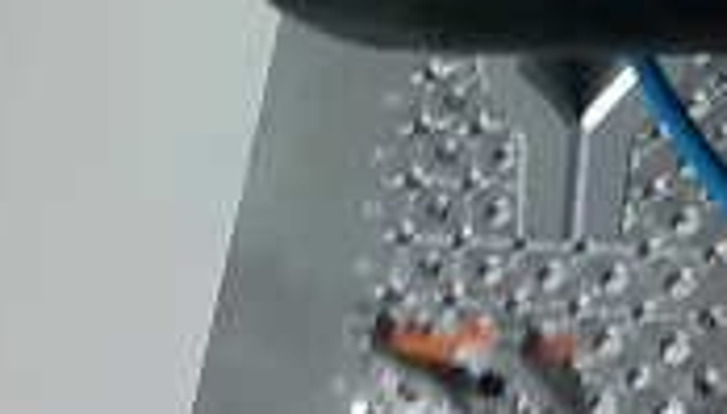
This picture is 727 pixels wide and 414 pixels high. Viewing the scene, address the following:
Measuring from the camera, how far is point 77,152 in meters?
0.483

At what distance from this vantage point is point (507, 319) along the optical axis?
15.24 inches

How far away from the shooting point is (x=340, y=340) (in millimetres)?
404

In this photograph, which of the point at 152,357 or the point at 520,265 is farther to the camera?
the point at 152,357

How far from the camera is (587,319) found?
1.245 feet

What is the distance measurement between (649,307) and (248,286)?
0.132 m

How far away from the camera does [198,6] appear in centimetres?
48.6

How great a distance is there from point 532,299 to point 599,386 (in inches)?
1.35

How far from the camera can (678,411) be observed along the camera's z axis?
0.362 meters

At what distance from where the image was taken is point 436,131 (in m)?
0.422

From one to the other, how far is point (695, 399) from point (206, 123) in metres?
0.205

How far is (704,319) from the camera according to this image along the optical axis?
0.369 meters

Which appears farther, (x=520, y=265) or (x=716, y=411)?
(x=520, y=265)

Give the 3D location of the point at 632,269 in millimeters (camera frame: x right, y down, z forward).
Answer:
(82, 19, 380)

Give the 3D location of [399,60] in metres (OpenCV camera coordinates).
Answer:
(0.012, -0.051, 0.437)

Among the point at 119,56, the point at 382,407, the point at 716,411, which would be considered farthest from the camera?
the point at 119,56

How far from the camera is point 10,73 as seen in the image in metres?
0.505

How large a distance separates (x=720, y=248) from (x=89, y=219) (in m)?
0.226

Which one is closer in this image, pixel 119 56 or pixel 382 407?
pixel 382 407

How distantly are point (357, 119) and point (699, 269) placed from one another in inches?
5.08

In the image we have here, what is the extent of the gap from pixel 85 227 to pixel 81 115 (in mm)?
47

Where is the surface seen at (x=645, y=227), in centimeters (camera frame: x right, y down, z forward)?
(8.6, 0.7, 38.4)

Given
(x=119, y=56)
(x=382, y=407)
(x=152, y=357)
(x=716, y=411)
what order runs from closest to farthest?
1. (x=716, y=411)
2. (x=382, y=407)
3. (x=152, y=357)
4. (x=119, y=56)
